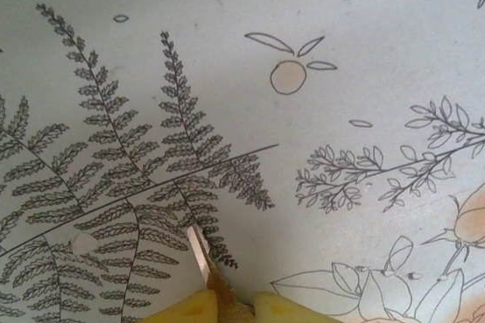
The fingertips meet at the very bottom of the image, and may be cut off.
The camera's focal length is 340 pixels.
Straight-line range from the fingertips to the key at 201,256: 18 millimeters.
